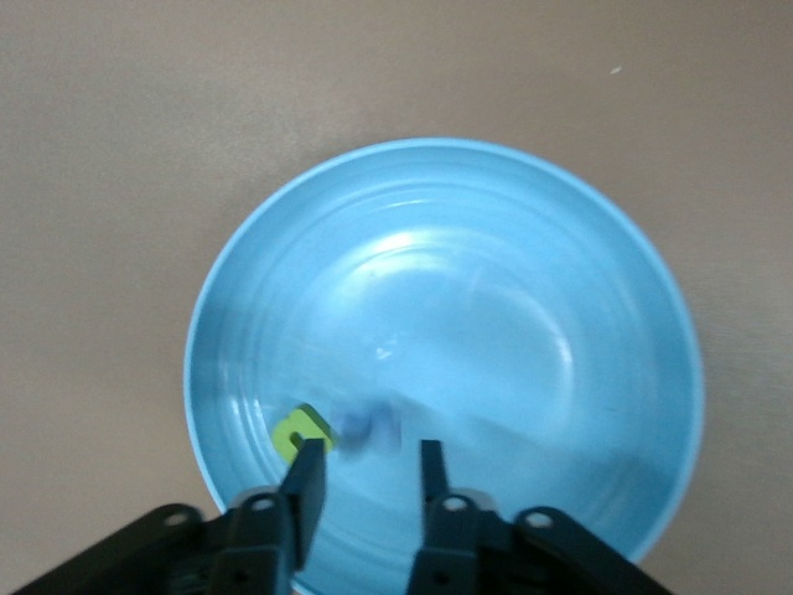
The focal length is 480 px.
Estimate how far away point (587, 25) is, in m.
0.186
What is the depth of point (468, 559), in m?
0.090
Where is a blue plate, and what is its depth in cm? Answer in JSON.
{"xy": [496, 248], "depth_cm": 19.2}
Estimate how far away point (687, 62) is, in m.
0.183
